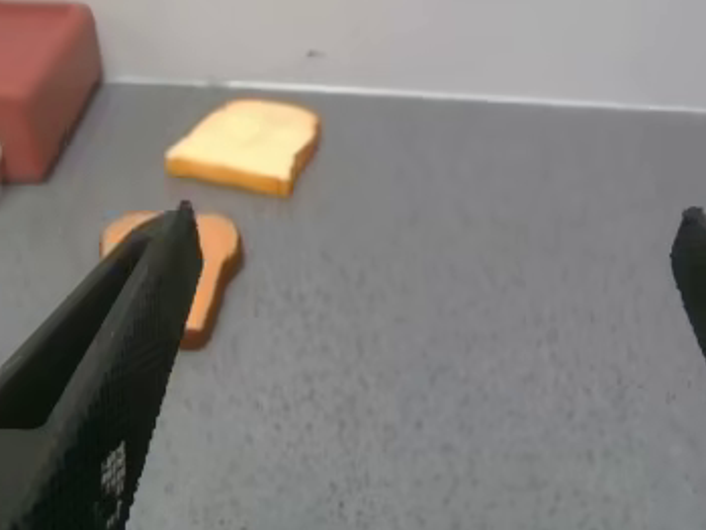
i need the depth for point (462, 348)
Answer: 42.1 cm
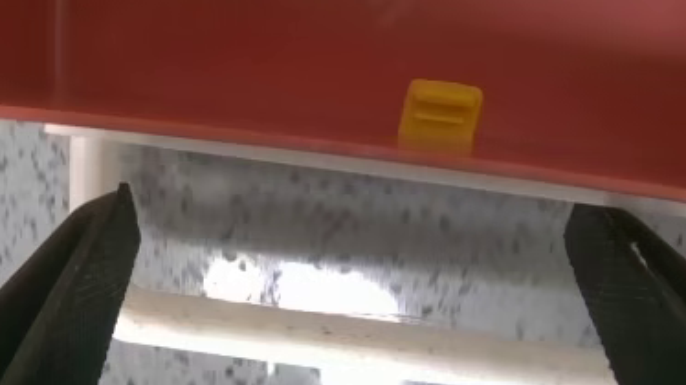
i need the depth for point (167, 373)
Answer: 18.0 cm
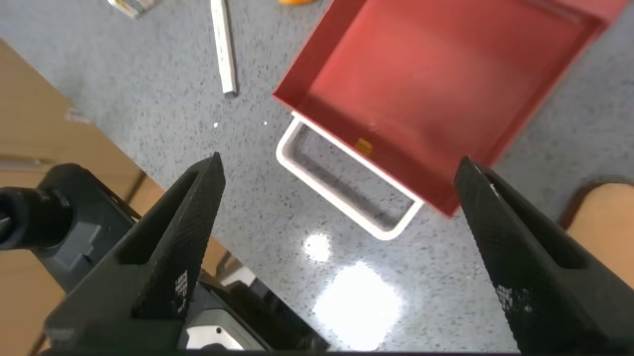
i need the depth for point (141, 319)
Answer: 6.4 cm
